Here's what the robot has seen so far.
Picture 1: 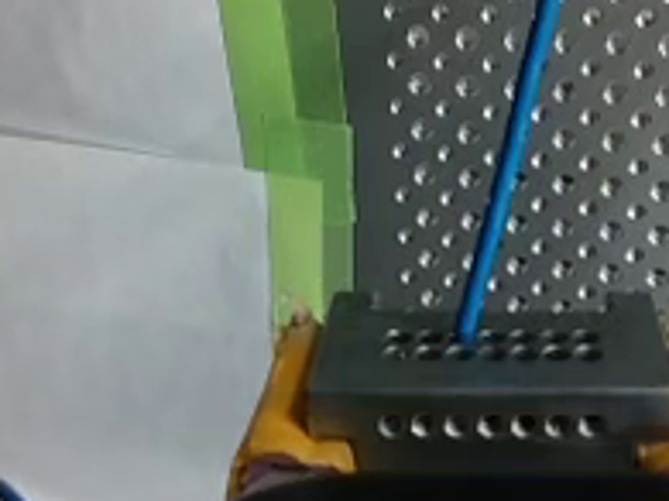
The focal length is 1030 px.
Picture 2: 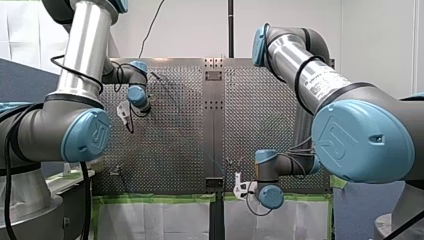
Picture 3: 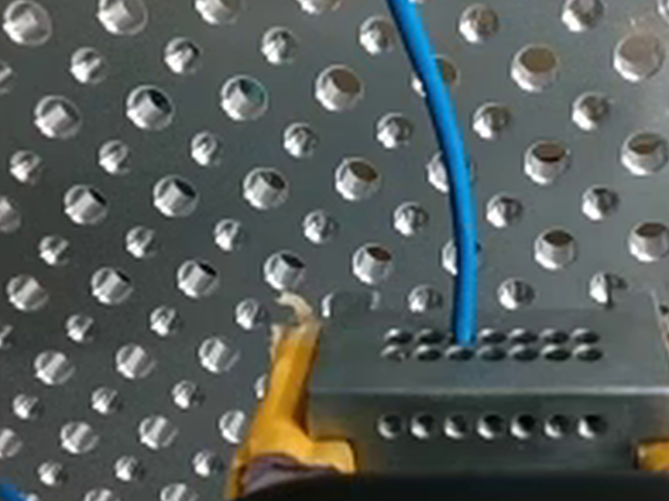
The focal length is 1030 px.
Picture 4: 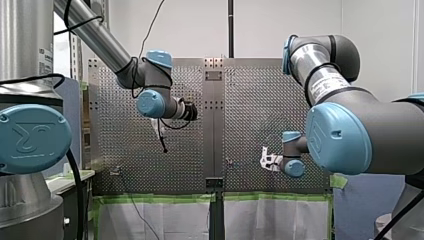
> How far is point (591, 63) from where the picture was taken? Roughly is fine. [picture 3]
Roughly 20 cm from the viewpoint.
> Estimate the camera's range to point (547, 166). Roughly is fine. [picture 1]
Close to 42 cm.
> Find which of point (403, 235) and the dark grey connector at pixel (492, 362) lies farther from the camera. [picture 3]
Point (403, 235), by depth.
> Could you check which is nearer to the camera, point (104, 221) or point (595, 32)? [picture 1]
Closer: point (595, 32)
